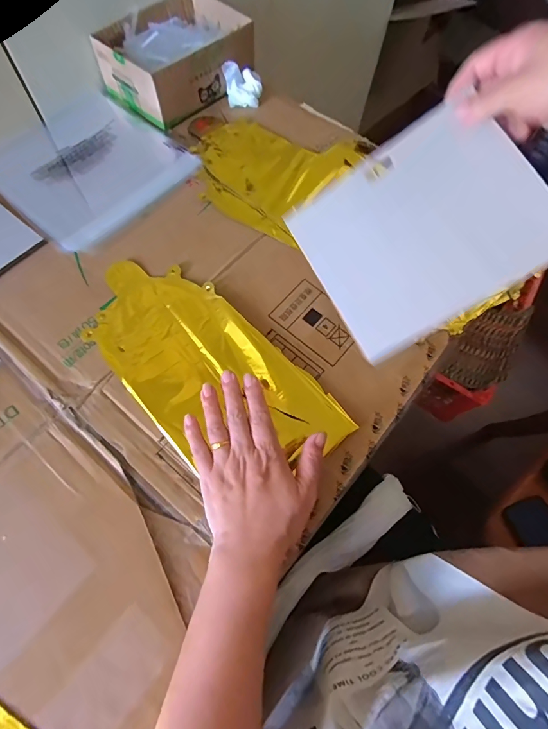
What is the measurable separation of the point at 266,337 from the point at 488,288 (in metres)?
0.220

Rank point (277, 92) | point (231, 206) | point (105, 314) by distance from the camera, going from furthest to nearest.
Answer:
point (277, 92) > point (231, 206) > point (105, 314)

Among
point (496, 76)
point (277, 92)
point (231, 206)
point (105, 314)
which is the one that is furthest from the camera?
point (277, 92)

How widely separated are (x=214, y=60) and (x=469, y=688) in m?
0.683

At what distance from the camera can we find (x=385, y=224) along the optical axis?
38.0 centimetres

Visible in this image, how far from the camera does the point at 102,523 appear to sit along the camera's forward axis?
12.79 inches

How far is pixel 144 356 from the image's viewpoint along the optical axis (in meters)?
0.378

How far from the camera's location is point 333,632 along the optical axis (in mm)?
340

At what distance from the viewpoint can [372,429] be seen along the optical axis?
37.4 cm

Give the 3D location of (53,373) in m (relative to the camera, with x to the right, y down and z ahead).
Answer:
(-0.221, 0.009, 0.374)

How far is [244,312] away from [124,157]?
1.487ft

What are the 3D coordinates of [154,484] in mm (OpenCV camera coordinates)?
(-109, 110, 342)

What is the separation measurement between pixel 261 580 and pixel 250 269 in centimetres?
31.1

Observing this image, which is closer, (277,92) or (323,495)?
(323,495)

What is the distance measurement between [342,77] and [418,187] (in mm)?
1278

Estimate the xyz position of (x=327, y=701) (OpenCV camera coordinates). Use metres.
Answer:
(0.037, 0.232, 0.262)

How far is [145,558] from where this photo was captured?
0.318 m

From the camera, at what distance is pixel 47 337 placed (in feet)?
1.265

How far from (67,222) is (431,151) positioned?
0.574 m

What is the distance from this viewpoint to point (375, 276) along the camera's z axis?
40.2 centimetres

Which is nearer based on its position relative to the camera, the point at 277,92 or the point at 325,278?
the point at 325,278

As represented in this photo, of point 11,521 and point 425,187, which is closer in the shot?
point 11,521

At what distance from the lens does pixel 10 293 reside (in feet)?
1.326
